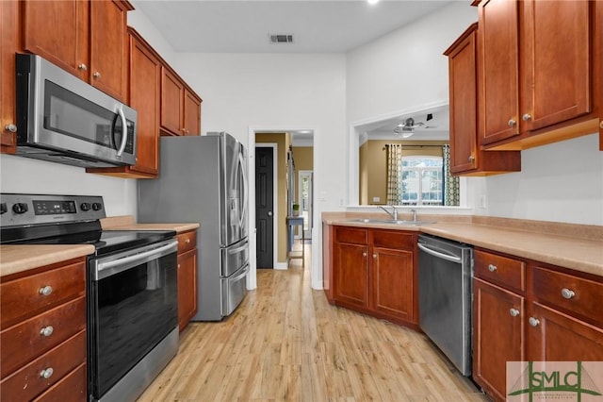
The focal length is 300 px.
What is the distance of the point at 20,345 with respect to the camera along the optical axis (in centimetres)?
102

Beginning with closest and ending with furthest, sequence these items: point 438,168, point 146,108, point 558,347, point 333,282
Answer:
1. point 558,347
2. point 146,108
3. point 333,282
4. point 438,168

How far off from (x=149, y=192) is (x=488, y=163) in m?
2.83

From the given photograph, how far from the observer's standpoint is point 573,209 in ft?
5.75

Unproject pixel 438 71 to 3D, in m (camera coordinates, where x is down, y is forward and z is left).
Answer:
(-1.28, 2.94, -1.35)

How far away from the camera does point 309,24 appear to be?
3217 mm

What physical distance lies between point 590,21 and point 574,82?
0.80 feet

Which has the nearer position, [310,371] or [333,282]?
[310,371]

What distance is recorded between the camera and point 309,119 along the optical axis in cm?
386

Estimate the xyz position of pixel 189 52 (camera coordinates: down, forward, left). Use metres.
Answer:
(-1.90, 3.80, 1.43)

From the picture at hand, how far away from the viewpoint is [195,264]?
2.70 m

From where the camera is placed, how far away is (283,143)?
197 inches

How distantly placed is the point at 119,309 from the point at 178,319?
88cm

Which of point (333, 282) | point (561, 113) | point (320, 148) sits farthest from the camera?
point (320, 148)

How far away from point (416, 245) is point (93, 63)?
2.62 meters

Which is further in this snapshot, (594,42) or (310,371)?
(310,371)

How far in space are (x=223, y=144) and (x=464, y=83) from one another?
2073 millimetres

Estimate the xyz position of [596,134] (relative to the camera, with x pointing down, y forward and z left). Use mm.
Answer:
(-364, 1632, -1621)

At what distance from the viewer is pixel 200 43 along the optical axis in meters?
3.61

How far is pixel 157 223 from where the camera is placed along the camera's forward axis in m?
2.73

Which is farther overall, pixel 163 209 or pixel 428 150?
pixel 428 150

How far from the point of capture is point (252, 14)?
3.07 metres

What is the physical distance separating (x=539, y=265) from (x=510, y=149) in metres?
1.14
